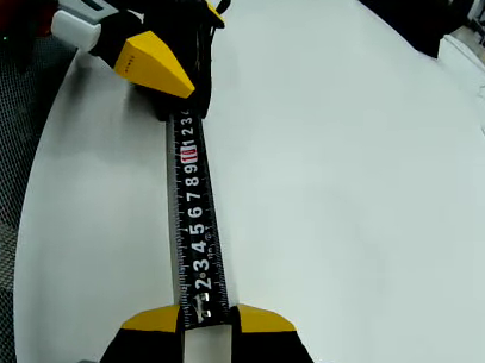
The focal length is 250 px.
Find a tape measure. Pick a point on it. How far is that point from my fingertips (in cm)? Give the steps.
Where the fingertips would meet: pixel (215, 295), depth: about 12.5 cm
Tape measure: pixel (204, 304), depth: about 10.7 cm
Forward = object depth - fingertip depth = 10.7 - 12.5 = -1.8 cm
Right of the fingertips: about -0.6 cm
Down from the fingertips: about -0.5 cm
Distance = sqrt(forward^2 + right^2 + down^2) = sqrt((-1.8)^2 + (-0.6)^2 + (-0.5)^2) = 2.0 cm
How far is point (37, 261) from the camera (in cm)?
13.5
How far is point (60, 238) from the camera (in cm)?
14.3
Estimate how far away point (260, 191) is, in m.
0.16
